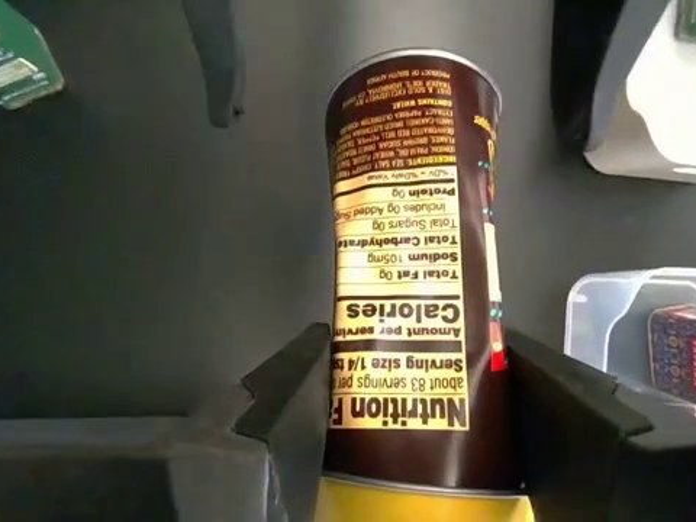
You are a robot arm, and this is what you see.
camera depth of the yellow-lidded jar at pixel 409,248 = 9.8 cm.
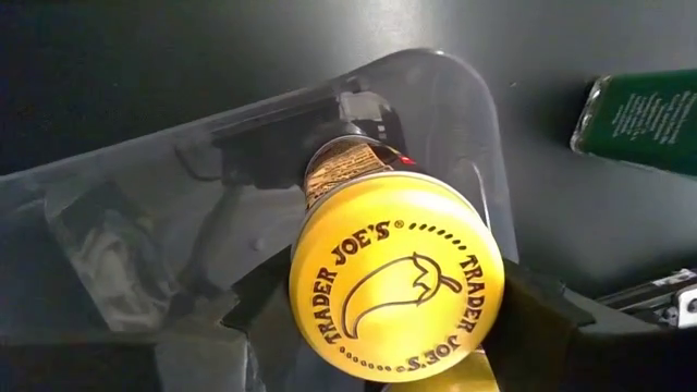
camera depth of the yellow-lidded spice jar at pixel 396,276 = 7.4 cm.
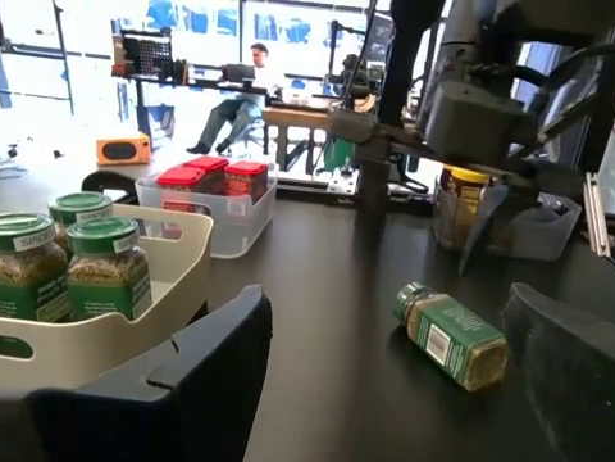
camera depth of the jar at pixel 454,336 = 32.6 cm.
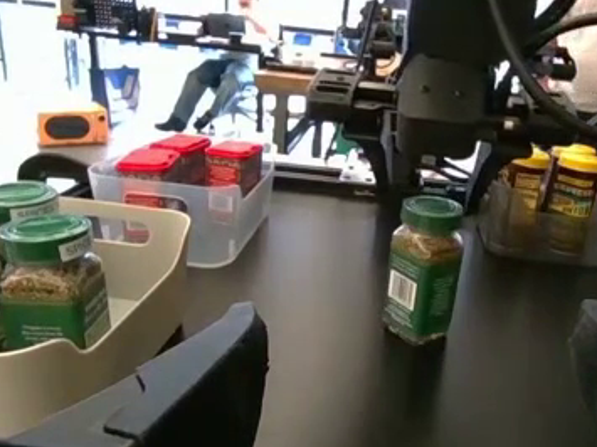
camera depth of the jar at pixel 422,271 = 39.5 cm.
